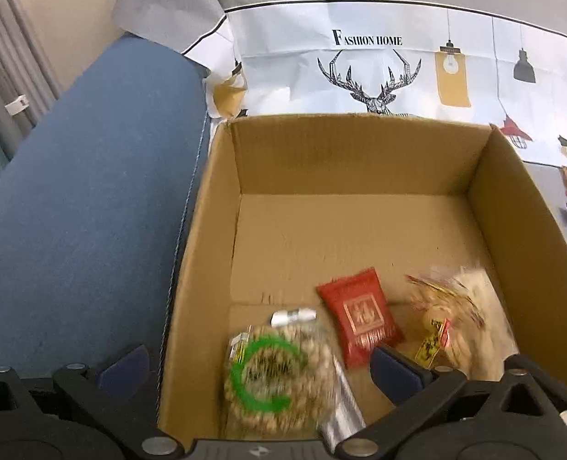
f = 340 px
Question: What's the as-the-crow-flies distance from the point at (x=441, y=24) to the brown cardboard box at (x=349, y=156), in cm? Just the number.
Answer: 38.9

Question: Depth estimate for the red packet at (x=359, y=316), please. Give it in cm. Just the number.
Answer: 27.0

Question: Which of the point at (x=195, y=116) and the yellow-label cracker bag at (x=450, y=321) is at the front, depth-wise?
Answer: yellow-label cracker bag at (x=450, y=321)

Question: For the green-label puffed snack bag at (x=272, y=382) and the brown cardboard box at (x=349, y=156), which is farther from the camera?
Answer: brown cardboard box

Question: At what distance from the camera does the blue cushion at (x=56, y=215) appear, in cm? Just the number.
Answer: 21.2

